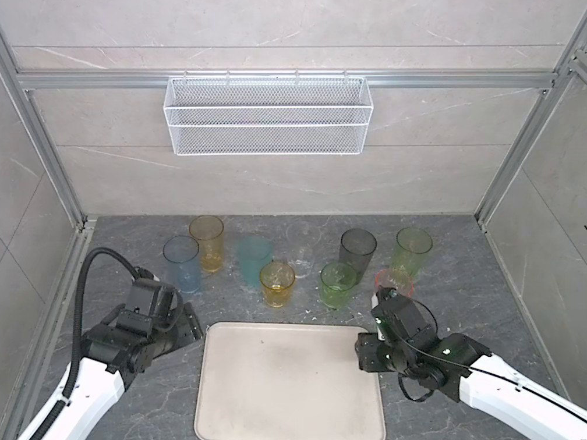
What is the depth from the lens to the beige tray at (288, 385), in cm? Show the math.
Opposite edges: (197, 385), (379, 385)
Actual size ≈ 39.3 cm
Apparent size = 379 − 197 = 182 px
Focal length ≈ 420 px
Depth = focal length × actual size / apparent size = 420 × 39.3 / 182 = 90.7 cm
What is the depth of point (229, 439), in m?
0.838
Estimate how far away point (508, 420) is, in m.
0.522
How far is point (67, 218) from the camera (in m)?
1.230
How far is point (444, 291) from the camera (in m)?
1.070
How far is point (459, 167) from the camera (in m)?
1.143
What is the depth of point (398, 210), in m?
1.271
